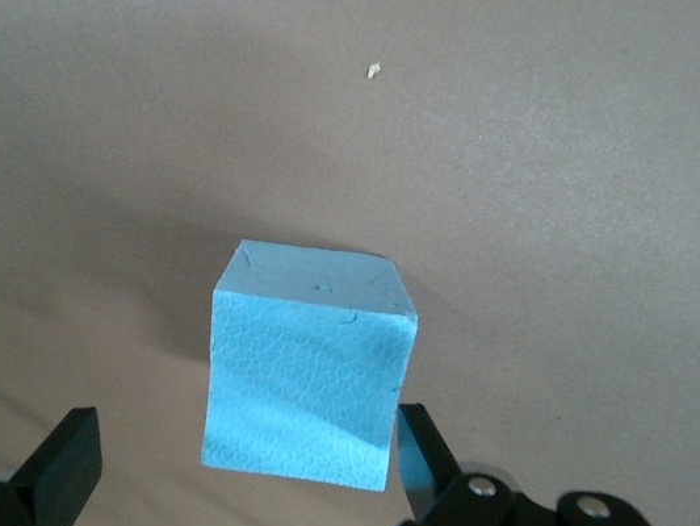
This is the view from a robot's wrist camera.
Left or right: where is the light blue block relative to the jaws? right
Do the fingers need to come up or go down in the wrist cam's view to aim at the light blue block? up
Compute the depth of the light blue block in camera coordinates. (Unit: millimeters) Digits only. 145
